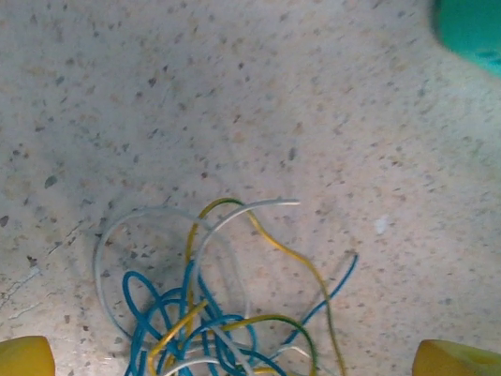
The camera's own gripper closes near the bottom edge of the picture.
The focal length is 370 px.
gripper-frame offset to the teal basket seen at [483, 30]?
To bring the fingertips to the teal basket, the gripper must move 11.0 centimeters right, 7.7 centimeters up and 11.6 centimeters forward.
